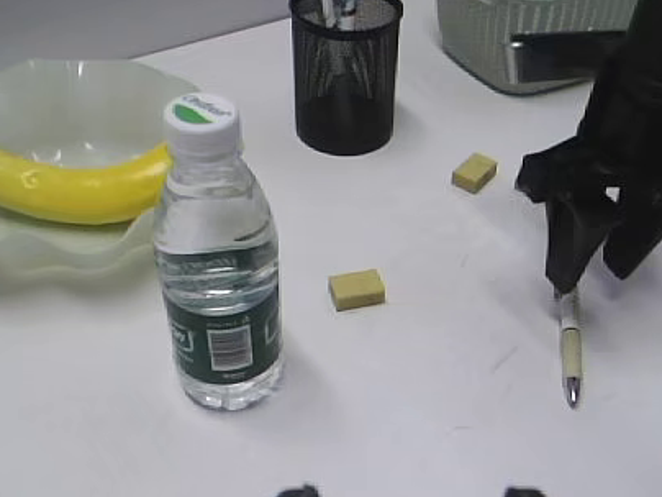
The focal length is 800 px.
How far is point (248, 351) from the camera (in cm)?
41.0
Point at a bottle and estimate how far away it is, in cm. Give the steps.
Position in the image: (213, 232)
Edges: (156, 253), (278, 249)
Span in pixels = √((278 − 156)² + (253 − 249)²) = 122 px
Real span ≈ 5.5 cm
Distance = focal length × real span ÷ span in pixels = 800 × 5.5 ÷ 122 = 36.1 cm
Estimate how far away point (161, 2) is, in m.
0.697
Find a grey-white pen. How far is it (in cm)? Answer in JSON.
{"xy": [566, 300], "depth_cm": 50.7}
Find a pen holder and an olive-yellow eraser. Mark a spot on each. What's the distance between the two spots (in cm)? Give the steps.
Pen holder: pixel (348, 59), depth ≈ 56.7 cm
Olive-yellow eraser: pixel (359, 289), depth ≈ 50.0 cm
Offset in the image plane ≈ 16.4 cm
Depth offset = 56.7 − 50.0 = 6.7 cm
Total distance = √(offset in the image plane² + depth offset²) = √(16.4² + 6.7²) = 17.7 cm
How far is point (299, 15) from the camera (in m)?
0.565
